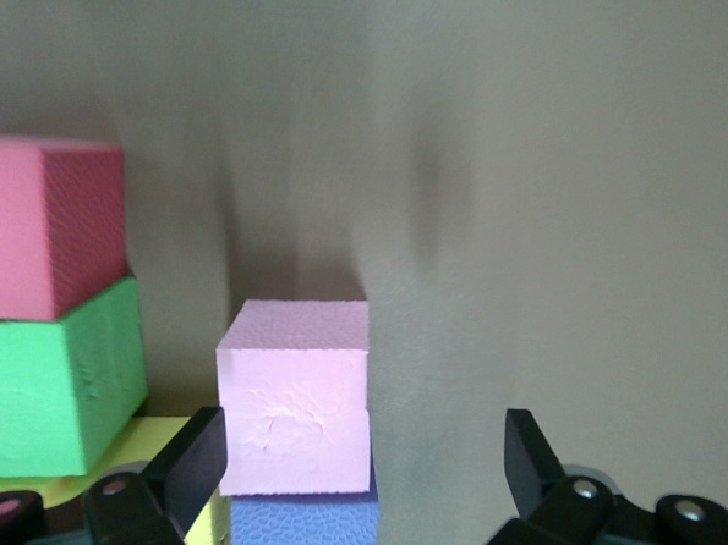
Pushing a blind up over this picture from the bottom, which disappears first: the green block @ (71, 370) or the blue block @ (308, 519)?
the blue block
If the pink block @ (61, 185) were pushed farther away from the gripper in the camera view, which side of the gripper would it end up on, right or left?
left
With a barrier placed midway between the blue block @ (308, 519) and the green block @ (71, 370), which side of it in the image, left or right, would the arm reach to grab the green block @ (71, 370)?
left
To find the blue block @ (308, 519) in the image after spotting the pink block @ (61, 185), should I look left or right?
right
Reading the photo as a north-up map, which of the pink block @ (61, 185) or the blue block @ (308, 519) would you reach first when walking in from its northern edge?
the pink block
